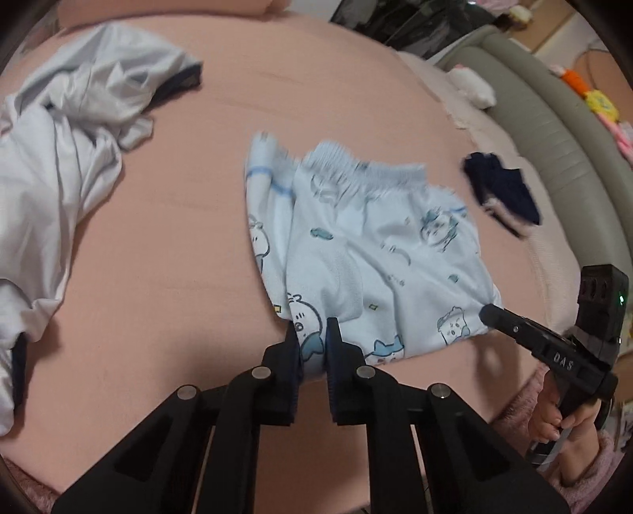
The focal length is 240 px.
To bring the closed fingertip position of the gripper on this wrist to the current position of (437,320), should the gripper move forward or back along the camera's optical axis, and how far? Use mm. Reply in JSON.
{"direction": "forward", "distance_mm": 30}

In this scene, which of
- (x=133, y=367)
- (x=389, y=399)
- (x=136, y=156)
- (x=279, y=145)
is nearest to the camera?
(x=389, y=399)

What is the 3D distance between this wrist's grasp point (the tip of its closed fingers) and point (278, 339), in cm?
2.1

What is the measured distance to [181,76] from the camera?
0.166 m

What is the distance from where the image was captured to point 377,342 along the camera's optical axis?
0.472ft

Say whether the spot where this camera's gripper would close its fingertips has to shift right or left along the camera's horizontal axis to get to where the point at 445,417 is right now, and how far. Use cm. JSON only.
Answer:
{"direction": "right", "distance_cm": 3.9}

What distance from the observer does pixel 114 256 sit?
0.110 metres

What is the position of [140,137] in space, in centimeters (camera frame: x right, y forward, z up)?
(-13.8, 14.0, 10.1)

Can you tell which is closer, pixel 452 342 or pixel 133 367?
pixel 133 367

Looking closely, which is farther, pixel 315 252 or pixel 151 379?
pixel 315 252

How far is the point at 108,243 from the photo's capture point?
11.0cm

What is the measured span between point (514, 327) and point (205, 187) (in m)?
0.268

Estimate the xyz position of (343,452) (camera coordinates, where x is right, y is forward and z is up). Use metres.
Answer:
(0.019, 0.117, -0.118)

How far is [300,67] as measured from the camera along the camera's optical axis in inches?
11.64

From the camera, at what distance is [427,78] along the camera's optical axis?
648 millimetres

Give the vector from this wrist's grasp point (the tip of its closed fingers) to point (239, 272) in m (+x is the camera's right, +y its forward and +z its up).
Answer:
(-0.043, 0.010, 0.029)

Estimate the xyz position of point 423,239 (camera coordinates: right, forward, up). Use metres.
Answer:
(0.095, 0.194, 0.021)

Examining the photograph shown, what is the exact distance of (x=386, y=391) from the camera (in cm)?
6.6

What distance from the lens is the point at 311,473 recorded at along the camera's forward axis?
105 mm

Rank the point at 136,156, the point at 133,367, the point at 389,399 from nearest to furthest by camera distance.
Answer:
1. the point at 389,399
2. the point at 133,367
3. the point at 136,156

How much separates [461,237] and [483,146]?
0.570 meters

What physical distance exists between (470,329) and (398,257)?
0.309 feet

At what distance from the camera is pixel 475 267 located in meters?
0.185

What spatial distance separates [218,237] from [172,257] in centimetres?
3.2

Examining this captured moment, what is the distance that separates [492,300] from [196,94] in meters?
0.353

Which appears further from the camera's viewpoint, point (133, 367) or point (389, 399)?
point (133, 367)

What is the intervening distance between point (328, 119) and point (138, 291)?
25.5 cm
